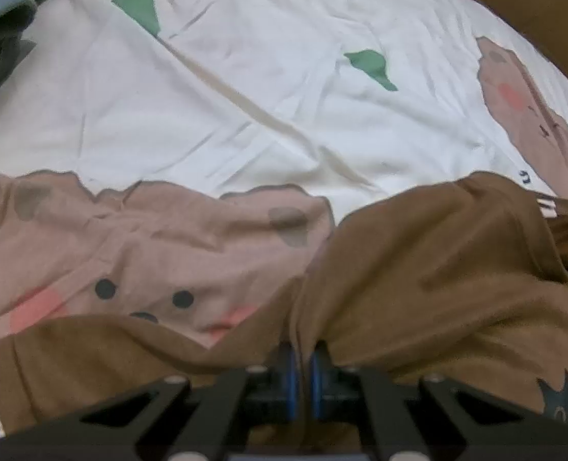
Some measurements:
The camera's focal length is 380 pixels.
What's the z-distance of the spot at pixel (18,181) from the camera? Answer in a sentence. Looking through the camera, the spot at pixel (18,181) is about 17.8 cm away.
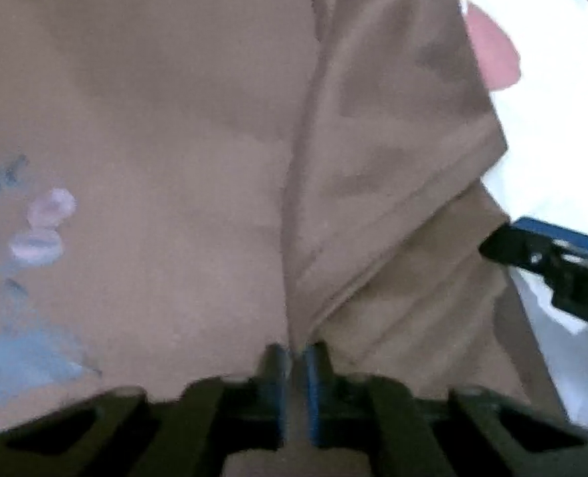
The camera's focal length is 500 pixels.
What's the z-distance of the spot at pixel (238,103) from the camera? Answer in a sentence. Looking through the camera, the spot at pixel (238,103) is about 20.0 cm away.
